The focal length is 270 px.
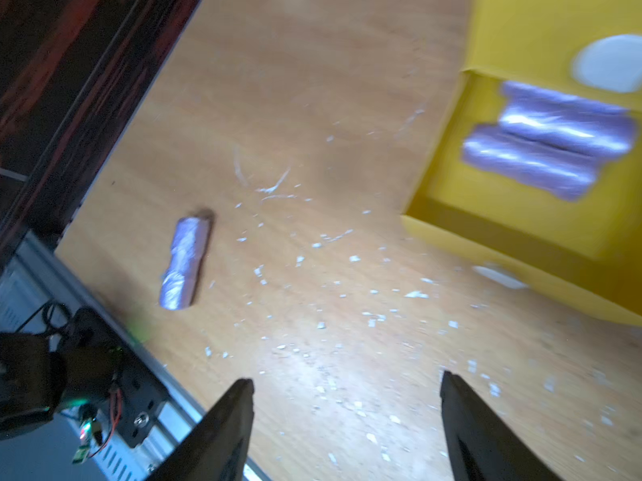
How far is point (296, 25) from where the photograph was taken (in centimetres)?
40.2

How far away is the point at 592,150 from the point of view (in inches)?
8.50

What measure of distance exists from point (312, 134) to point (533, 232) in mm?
272

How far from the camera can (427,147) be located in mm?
300

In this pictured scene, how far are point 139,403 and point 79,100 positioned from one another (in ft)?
1.513

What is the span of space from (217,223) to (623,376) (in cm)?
44.9

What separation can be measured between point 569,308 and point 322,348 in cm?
23.9

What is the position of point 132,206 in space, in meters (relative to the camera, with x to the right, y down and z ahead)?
(-0.292, -0.050, 0.446)

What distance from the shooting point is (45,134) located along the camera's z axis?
1.541 feet

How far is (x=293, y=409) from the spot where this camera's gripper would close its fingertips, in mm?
239

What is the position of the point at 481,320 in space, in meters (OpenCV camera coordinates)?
(0.156, 0.072, 0.250)

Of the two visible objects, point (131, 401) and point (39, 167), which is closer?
point (131, 401)

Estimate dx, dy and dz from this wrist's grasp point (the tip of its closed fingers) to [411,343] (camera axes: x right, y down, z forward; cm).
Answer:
(8.4, 4.7, 17.2)

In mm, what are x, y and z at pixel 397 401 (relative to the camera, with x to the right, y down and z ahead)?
(77, 149, 263)

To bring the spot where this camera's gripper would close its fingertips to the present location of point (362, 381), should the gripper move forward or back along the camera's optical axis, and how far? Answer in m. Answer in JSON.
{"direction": "forward", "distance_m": 0.183}

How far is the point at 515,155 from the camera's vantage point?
234 mm

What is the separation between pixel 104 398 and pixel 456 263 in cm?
45.2

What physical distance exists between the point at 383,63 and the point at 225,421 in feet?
1.258

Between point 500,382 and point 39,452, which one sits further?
point 39,452

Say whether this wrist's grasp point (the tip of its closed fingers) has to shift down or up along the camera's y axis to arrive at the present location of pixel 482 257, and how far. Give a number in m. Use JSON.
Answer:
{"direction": "up", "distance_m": 0.036}

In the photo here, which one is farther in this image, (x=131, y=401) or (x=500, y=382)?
(x=131, y=401)

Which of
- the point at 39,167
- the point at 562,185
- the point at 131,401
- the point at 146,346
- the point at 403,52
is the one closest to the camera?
the point at 562,185

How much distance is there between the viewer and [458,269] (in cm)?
26.4

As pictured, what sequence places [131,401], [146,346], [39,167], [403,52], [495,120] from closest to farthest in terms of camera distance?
[495,120], [403,52], [131,401], [146,346], [39,167]

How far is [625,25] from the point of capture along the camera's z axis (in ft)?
0.450

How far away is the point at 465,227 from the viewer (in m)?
0.269

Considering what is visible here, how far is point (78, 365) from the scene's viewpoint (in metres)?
0.336
